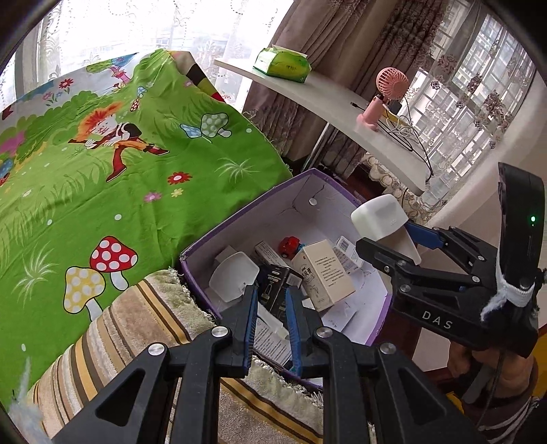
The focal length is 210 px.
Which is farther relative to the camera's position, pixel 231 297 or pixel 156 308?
pixel 231 297

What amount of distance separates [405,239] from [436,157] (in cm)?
152.1

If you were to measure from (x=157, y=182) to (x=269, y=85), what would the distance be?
0.365m

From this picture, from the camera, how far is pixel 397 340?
36.09 inches

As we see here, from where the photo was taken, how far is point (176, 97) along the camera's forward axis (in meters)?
0.318

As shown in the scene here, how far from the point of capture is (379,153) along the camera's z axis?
358 millimetres

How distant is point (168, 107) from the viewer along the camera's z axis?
31.7cm

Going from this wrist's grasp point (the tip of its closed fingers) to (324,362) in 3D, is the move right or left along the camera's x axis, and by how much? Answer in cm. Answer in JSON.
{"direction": "right", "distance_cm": 2.0}

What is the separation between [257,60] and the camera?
0.447 metres

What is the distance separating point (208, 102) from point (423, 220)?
1.652 meters

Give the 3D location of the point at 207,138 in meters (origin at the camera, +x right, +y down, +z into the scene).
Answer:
(-0.109, -0.172, 0.332)

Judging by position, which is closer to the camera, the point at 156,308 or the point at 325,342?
the point at 325,342

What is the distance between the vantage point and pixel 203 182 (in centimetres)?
28.7

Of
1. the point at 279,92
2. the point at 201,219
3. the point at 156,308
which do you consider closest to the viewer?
the point at 156,308

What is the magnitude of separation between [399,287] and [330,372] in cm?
7.5

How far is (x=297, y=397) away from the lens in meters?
0.127

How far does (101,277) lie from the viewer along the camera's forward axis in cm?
17.2

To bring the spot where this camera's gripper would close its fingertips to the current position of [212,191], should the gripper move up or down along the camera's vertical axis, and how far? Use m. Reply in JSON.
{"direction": "up", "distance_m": 0.097}

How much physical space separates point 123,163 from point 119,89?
0.273m

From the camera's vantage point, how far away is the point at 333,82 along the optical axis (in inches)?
29.09

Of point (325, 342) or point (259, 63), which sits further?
point (259, 63)

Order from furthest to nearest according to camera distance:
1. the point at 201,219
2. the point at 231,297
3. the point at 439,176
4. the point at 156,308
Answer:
the point at 439,176
the point at 231,297
the point at 201,219
the point at 156,308

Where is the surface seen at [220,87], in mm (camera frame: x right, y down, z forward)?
(-216, -652, 738)

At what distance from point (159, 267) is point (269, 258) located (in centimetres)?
17.9

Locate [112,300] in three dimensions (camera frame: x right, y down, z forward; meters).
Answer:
(-0.163, 0.066, 0.166)

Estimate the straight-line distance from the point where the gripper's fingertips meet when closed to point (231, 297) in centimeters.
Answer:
16.5

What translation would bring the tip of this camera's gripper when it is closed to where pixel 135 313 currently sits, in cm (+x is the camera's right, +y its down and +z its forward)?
(-10.3, 2.4, 0.0)
